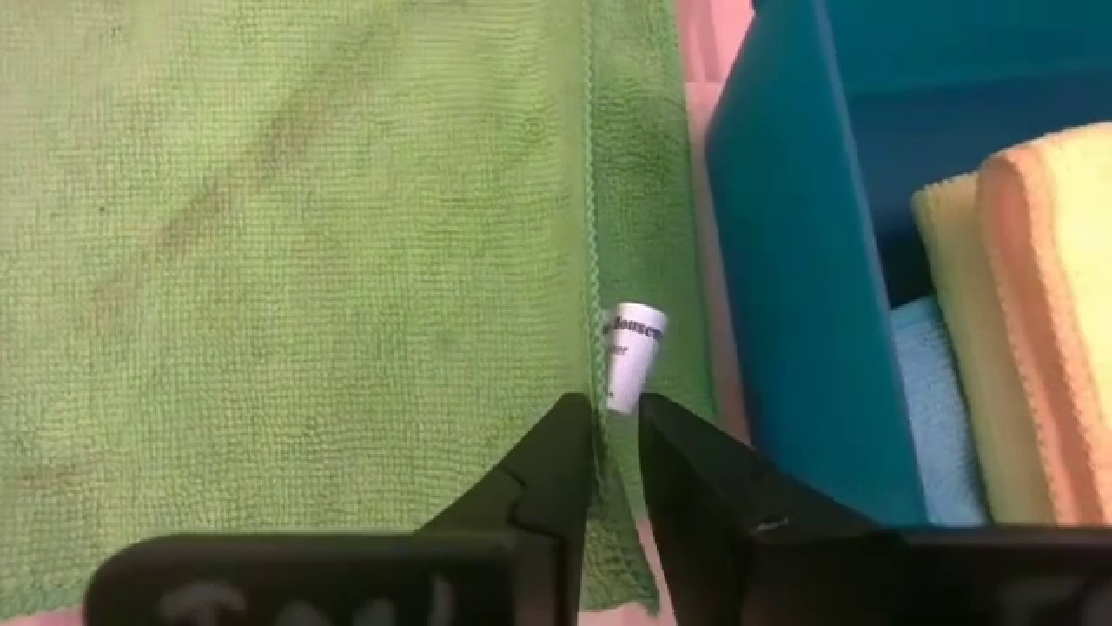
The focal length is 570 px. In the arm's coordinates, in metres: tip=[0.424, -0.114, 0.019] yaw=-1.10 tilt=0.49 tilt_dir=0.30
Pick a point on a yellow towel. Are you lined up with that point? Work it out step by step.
Yellow towel: pixel (1045, 185)
Spot straight below the gripper: (604, 409)
Offset right in the image ≈ 0.079 m
Offset up in the image ≈ 0.042 m
Image right, in the arm's axes = (cos(yaw), sin(yaw)) = (cos(-1.10), sin(-1.10)) = (0.454, -0.891)
Image up, in the arm's axes = (-sin(yaw), cos(yaw)) = (0.891, 0.454)
Move = offset right × image right + offset up × image up = 0.079 × (0.454, -0.891) + 0.042 × (0.891, 0.454) = (0.073, -0.051) m
New position = tip + move = (0.424, -0.114) + (0.073, -0.051) = (0.497, -0.165) m
Distance to move = √(0.073² + (-0.051)²) = 0.089 m
Lined up (within 0.02 m)? 0.089 ≥ 0.02, so no
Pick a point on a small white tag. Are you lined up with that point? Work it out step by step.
Small white tag: pixel (638, 322)
Spot straight below the gripper: (604, 409)
Offset right in the image ≈ 0.009 m
Offset up in the image ≈ 0.019 m
Image right, in the arm's axes = (cos(yaw), sin(yaw)) = (cos(-1.10), sin(-1.10)) = (0.454, -0.891)
Image up, in the arm's axes = (-sin(yaw), cos(yaw)) = (0.891, 0.454)
Move = offset right × image right + offset up × image up = 0.009 × (0.454, -0.891) + 0.019 × (0.891, 0.454) = (0.021, 0.001) m
New position = tip + move = (0.424, -0.114) + (0.021, 0.001) = (0.445, -0.113) m
Distance to move = √(0.021² + 0.001²) = 0.021 m
Lined up (within 0.02 m)? 0.021 ≥ 0.02, so no
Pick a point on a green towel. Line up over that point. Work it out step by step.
Green towel: pixel (344, 193)
Spot straight below the gripper: (604, 409)
Offset right in the image ≈ -0.059 m
Offset up in the image ≈ 0.051 m
Image right, in the arm's axes = (cos(yaw), sin(yaw)) = (cos(-1.10), sin(-1.10)) = (0.454, -0.891)
Image up, in the arm's axes = (-sin(yaw), cos(yaw)) = (0.891, 0.454)
Move = offset right × image right + offset up × image up = -0.059 × (0.454, -0.891) + 0.051 × (0.891, 0.454) = (0.019, 0.076) m
New position = tip + move = (0.424, -0.114) + (0.019, 0.076) = (0.443, -0.038) m
Distance to move = √(0.019² + 0.076²) = 0.078 m
Lined up before moving (within 0.02 m)? 0.078 ≥ 0.02, so no
